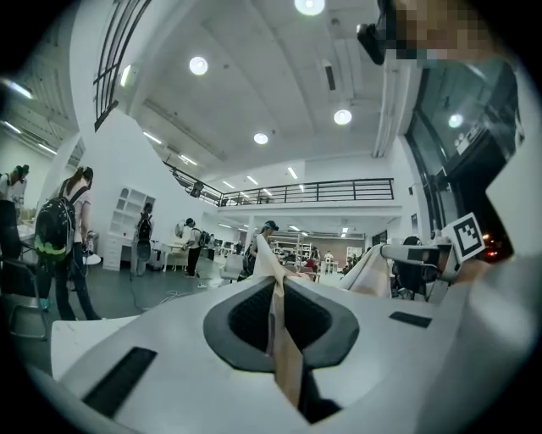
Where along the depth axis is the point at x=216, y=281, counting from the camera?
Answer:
3.038 m
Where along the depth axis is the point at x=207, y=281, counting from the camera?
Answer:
2.861 m
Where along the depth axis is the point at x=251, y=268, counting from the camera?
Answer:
2.008 m
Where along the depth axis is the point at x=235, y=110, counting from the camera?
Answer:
4.089 m
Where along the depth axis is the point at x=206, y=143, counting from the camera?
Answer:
5.915 m
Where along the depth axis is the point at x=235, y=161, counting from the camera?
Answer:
6.748 m
